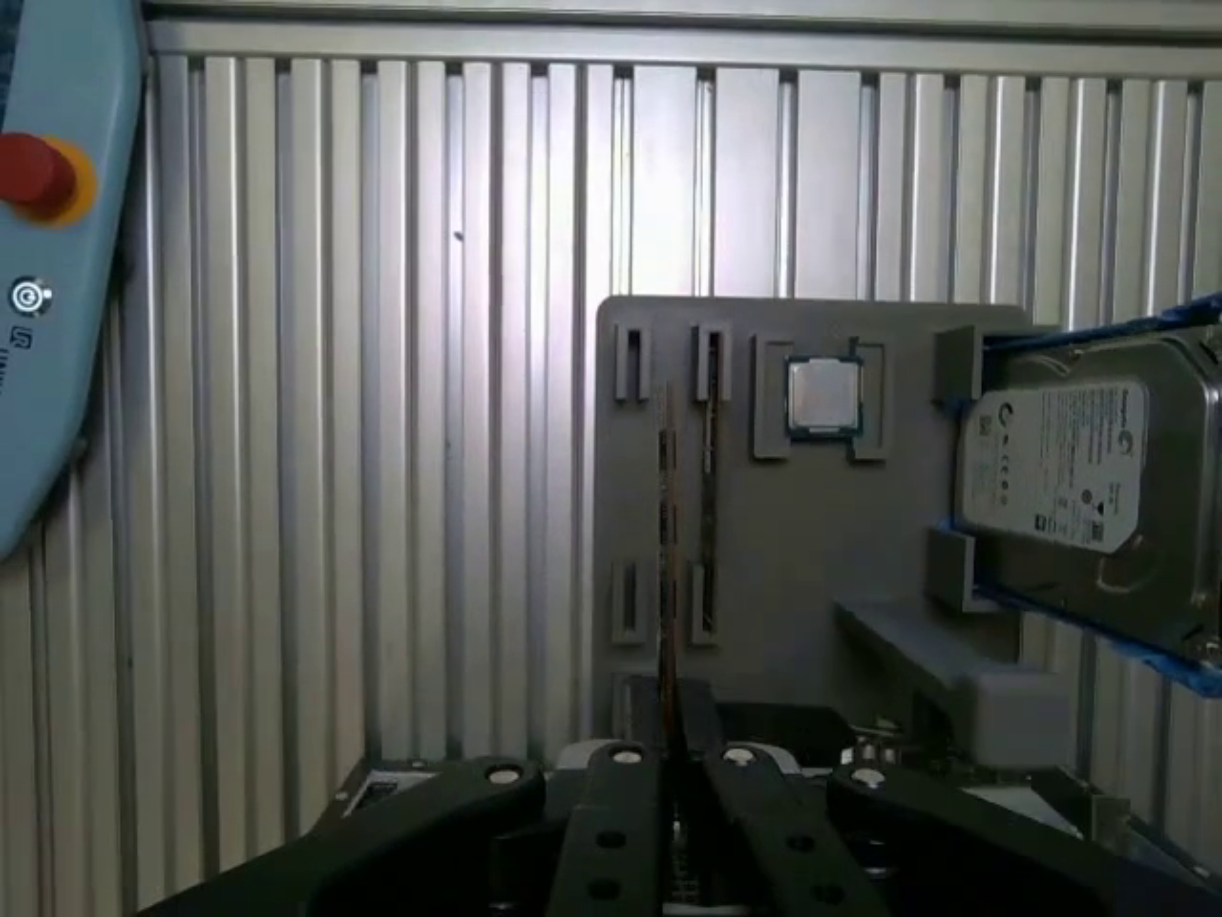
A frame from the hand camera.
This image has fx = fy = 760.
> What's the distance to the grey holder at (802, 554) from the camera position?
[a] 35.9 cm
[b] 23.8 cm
[a]
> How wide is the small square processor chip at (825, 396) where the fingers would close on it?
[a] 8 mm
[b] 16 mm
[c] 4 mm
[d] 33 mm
[d]
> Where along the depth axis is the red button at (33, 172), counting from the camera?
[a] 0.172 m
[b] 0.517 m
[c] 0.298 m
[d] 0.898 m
[c]
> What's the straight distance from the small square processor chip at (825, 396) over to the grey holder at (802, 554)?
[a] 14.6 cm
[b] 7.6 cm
[b]
